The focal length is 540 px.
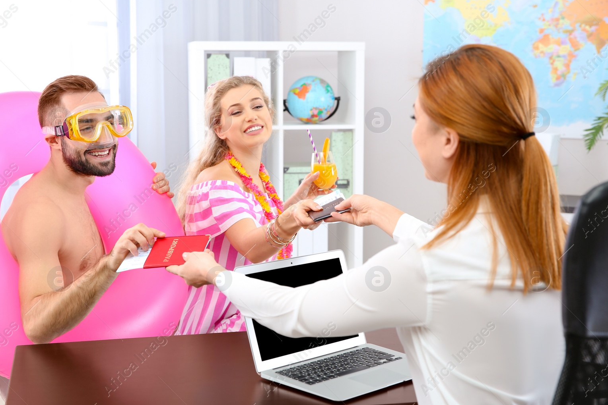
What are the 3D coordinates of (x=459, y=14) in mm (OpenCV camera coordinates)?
(940, -1144, 3289)

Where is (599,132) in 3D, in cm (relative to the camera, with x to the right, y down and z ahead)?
(159, -38, 294)

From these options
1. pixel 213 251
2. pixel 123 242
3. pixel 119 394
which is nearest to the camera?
pixel 119 394

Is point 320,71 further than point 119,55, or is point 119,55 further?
point 320,71

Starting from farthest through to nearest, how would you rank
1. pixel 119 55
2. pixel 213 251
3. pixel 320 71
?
1. pixel 320 71
2. pixel 119 55
3. pixel 213 251

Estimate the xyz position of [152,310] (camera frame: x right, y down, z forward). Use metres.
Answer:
(-0.46, 0.33, 1.65)

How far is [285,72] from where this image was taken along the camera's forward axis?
132 inches

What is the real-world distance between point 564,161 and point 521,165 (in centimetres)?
242

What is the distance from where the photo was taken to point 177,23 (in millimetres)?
3012

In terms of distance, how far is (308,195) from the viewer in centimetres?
200

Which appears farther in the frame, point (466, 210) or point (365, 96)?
point (365, 96)

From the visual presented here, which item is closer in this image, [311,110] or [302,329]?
[302,329]

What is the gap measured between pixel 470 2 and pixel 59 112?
2.58m

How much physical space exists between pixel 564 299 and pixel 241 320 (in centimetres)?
117

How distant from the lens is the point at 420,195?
3617 millimetres

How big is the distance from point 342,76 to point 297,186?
740 millimetres

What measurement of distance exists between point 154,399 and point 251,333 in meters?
0.24

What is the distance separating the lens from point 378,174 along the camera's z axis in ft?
11.7

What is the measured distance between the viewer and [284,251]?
190 centimetres

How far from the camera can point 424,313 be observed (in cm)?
86

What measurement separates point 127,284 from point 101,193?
308 mm

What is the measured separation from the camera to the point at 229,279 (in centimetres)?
107

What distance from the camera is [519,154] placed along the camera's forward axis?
89cm
